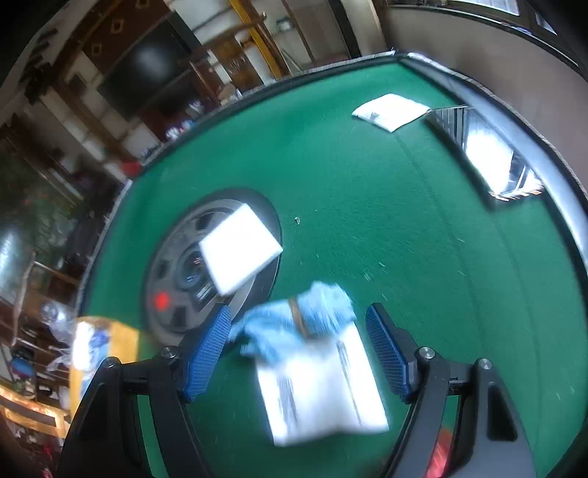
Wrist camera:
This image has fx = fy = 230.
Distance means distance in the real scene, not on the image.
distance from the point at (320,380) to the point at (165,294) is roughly 21.1 cm
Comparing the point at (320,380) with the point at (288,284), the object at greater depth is the point at (288,284).
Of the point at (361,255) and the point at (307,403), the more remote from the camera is the point at (361,255).
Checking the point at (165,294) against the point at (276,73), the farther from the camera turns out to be the point at (276,73).
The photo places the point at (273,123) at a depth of 34.8 cm.
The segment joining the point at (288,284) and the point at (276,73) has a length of 213.5 cm.
